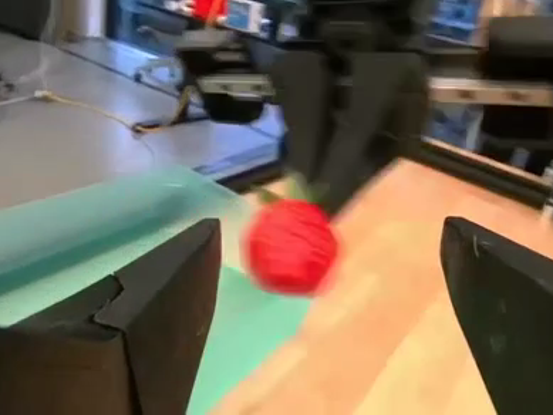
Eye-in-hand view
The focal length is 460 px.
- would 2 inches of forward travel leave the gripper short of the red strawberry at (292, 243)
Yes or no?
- No.
